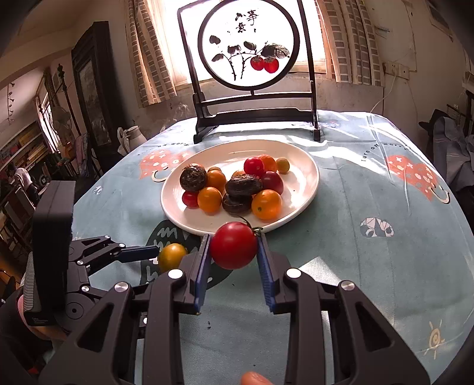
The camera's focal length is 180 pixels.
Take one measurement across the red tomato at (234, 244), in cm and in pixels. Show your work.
True size ≈ 3.4 cm
Opposite edges: (218, 265), (250, 225)
Size in the image = √((250 - 218)² + (265 - 225)²) = 51 px
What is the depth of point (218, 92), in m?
1.057
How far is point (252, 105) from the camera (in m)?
1.043
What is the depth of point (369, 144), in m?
0.327
